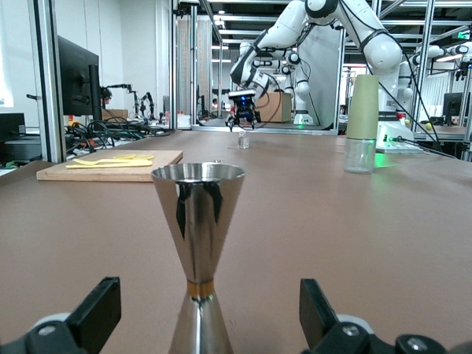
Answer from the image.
1. you're the gripper. is the jigger less than 2.4 centimeters from your fingertips?
no
